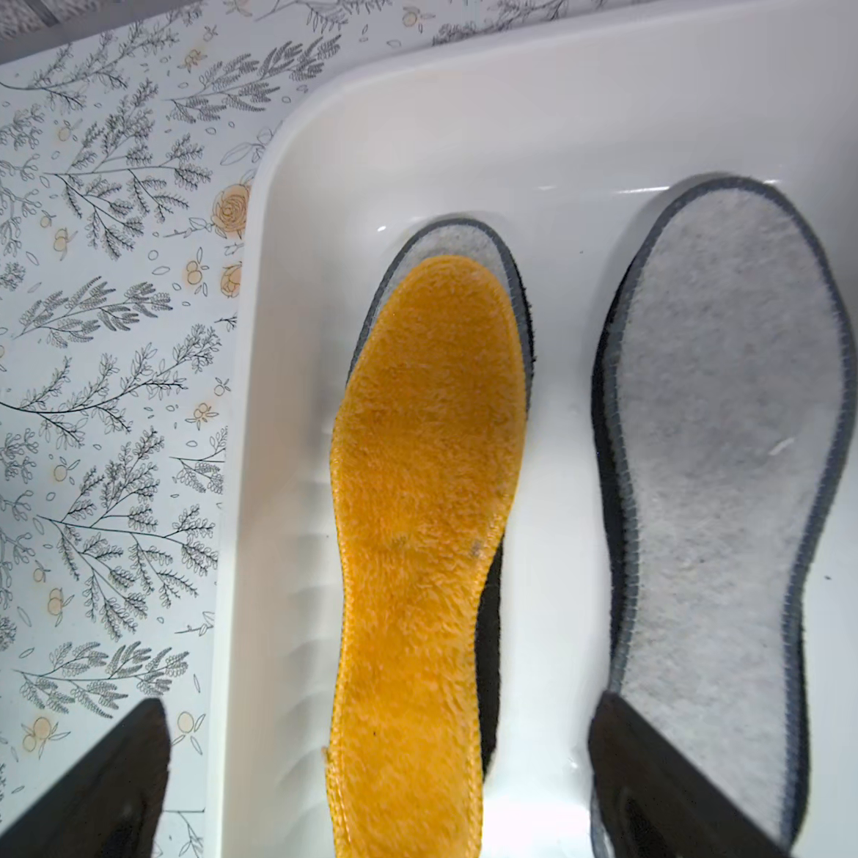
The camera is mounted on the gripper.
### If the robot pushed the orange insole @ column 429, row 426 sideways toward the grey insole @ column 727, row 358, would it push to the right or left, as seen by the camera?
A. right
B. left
A

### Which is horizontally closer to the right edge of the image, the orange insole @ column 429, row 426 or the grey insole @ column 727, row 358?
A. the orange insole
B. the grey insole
B

